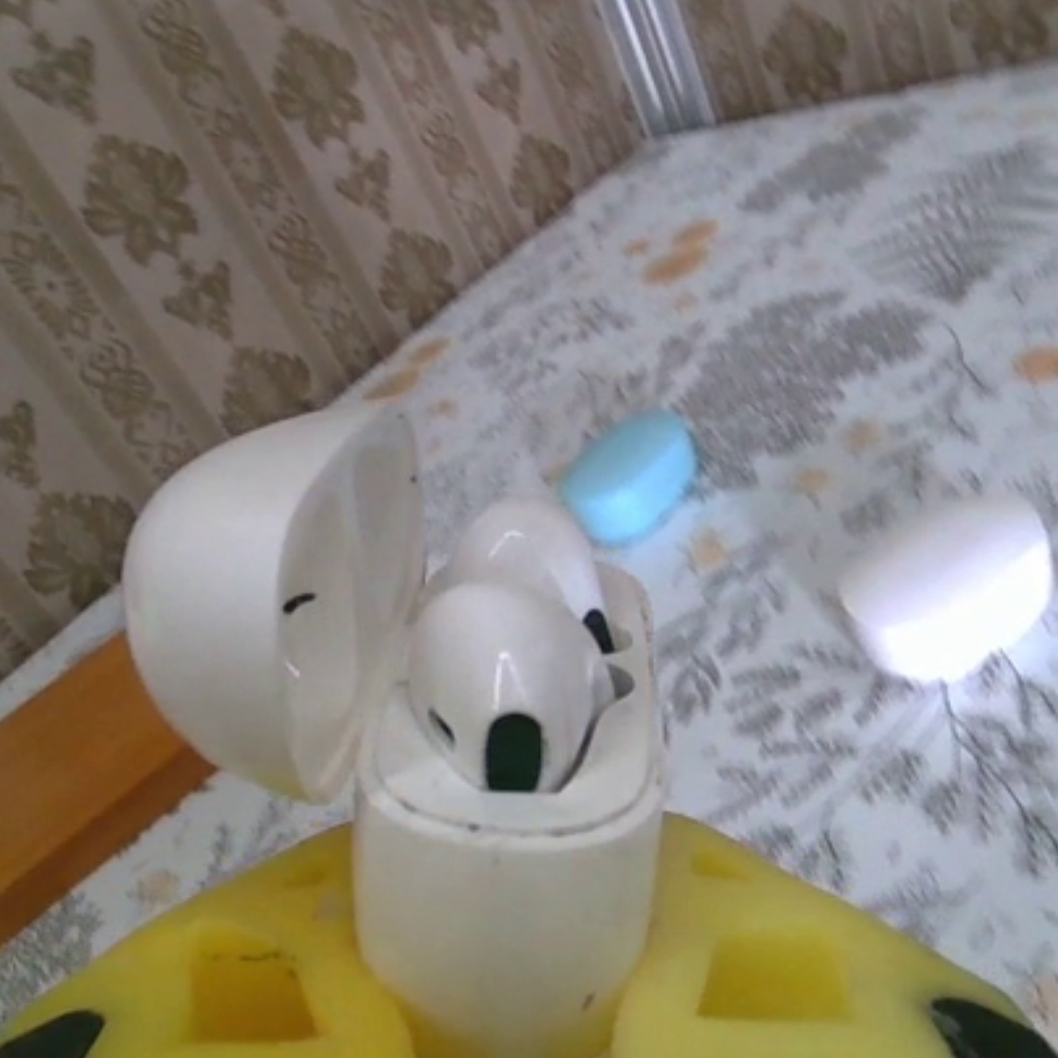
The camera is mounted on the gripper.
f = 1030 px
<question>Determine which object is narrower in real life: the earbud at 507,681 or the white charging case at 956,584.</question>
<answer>The earbud.</answer>
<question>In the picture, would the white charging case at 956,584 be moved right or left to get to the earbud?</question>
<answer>Left.</answer>
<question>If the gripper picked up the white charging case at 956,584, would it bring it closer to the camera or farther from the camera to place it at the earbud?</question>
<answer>Closer.</answer>
